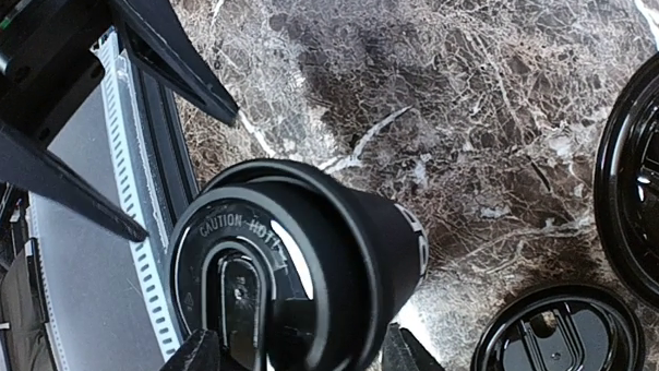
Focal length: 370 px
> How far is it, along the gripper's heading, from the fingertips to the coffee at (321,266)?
~1.2 centimeters
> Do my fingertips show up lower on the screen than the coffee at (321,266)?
yes
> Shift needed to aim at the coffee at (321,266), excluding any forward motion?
0.5 centimeters right, 2.0 centimeters up
